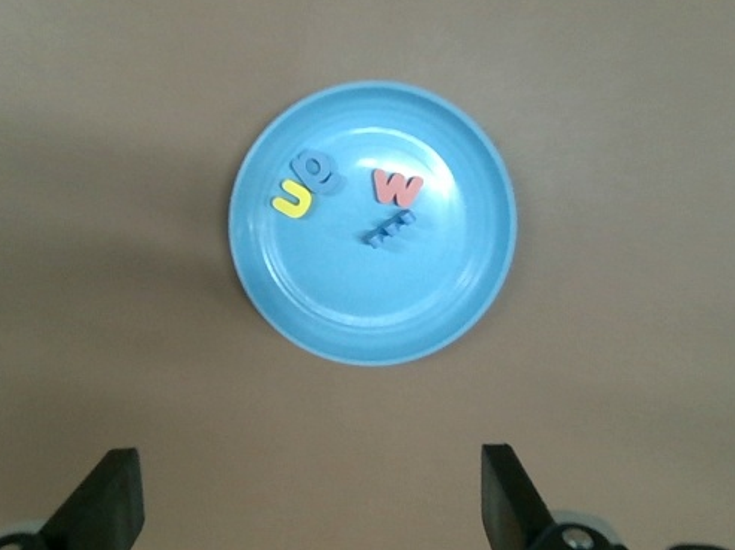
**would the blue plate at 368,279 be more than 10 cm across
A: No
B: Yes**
B

